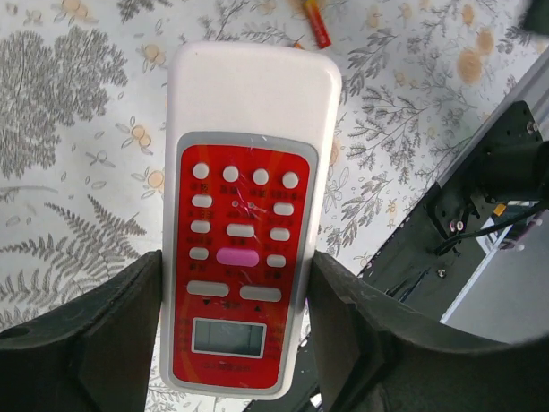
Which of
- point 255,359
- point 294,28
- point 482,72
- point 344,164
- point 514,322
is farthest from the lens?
point 514,322

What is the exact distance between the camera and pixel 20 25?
241 millimetres

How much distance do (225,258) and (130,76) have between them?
20.4cm

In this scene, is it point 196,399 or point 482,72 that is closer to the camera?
point 196,399

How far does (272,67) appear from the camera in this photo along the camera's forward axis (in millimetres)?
116

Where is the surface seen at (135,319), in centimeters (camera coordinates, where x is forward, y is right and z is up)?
(8.2, -3.1, -2.5)

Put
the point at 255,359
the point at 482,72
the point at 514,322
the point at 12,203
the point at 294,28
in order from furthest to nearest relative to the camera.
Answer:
the point at 514,322
the point at 482,72
the point at 294,28
the point at 12,203
the point at 255,359

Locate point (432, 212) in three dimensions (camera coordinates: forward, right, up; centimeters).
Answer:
(41.9, 16.6, -0.7)

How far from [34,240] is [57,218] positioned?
20 mm

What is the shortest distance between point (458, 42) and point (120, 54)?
0.362m

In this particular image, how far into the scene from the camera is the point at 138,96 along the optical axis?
278mm

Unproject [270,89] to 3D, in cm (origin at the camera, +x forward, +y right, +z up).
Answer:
(11.7, -0.2, 3.5)

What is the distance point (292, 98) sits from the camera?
118mm

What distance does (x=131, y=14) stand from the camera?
274mm

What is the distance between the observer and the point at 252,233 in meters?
0.128

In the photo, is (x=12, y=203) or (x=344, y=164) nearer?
(x=12, y=203)

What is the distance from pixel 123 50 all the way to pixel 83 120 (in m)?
0.059

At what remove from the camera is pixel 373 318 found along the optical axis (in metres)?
0.077

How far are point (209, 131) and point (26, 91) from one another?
19.8 centimetres

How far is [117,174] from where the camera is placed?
27.3cm

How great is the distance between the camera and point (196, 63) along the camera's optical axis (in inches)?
4.44

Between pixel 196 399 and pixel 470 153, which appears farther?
pixel 470 153

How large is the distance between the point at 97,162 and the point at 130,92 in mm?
57
